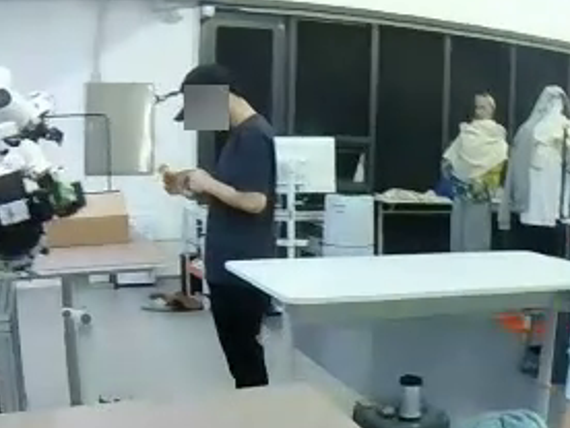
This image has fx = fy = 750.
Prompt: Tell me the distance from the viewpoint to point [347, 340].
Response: Maybe 2206 millimetres.

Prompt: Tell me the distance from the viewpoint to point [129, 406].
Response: Maybe 1051 millimetres.

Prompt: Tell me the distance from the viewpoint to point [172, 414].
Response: Maybe 1007 millimetres.

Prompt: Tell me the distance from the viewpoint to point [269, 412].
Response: Maybe 988 millimetres.

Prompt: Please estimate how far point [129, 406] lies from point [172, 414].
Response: I get 83 millimetres.

